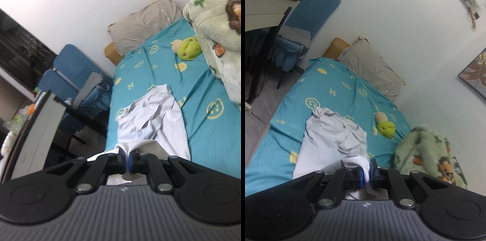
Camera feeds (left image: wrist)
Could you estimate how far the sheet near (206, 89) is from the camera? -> Close to 0.404 metres.
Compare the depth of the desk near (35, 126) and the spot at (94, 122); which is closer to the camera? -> Going with the desk near (35, 126).
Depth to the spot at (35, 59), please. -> Somewhere near 1.494 metres.
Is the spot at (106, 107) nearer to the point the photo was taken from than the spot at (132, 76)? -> Nope
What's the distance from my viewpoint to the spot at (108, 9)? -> Approximately 1.000 metres.
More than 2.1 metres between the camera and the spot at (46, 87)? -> Nope
